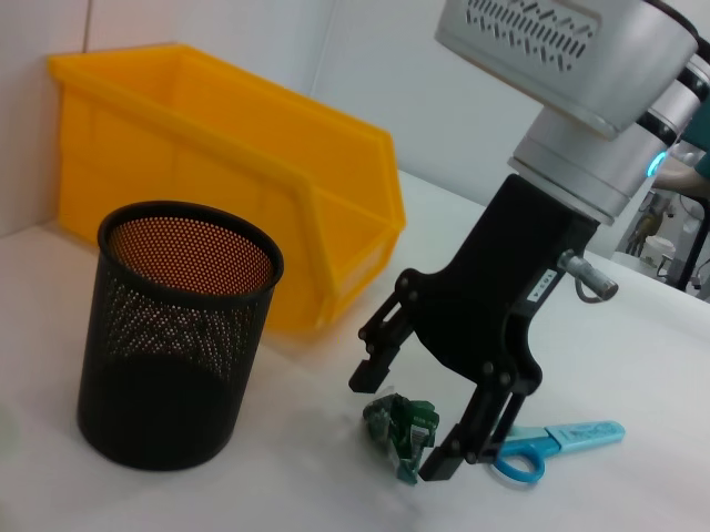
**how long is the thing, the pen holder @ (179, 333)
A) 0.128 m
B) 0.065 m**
A) 0.128 m

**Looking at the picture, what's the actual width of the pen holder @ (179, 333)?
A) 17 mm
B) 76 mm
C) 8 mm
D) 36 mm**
B) 76 mm

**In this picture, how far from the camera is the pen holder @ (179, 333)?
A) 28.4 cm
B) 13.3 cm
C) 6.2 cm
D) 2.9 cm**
A) 28.4 cm

